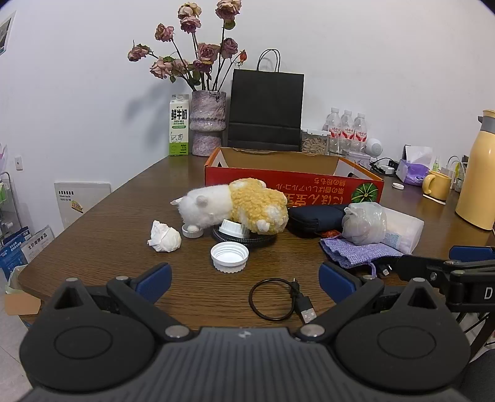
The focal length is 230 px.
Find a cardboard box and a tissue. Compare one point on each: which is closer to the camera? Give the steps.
Cardboard box: at (308, 179), depth ≈ 37.1 cm
Tissue: at (165, 239), depth ≈ 26.3 cm
Depths: 26.3 < 37.1
Answer: tissue
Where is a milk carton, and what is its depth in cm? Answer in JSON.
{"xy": [179, 102], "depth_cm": 76.1}
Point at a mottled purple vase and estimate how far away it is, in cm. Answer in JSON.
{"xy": [207, 116], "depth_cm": 75.7}
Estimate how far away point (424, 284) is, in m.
0.075
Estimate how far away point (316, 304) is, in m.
0.202
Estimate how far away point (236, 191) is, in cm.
28.8
